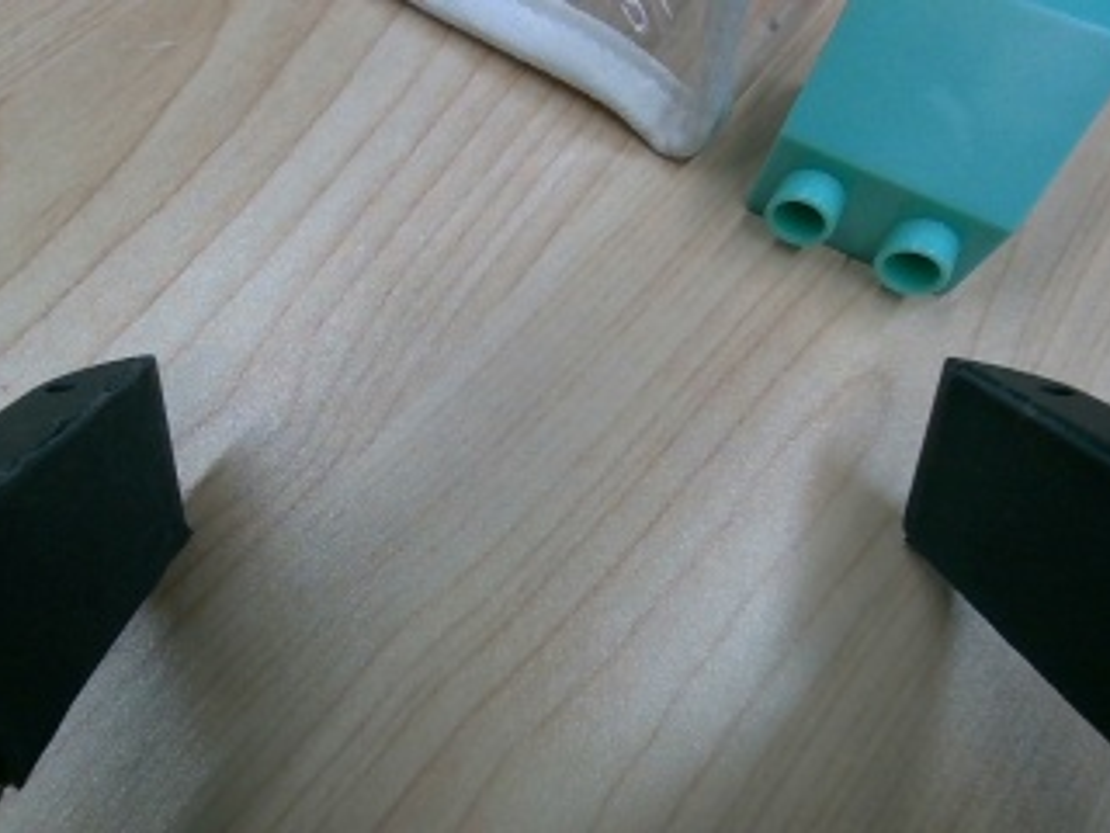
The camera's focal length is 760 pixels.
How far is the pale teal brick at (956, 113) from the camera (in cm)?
9.2
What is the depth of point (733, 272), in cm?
10.9
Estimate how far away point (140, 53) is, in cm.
12.3
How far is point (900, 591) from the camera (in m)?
0.093
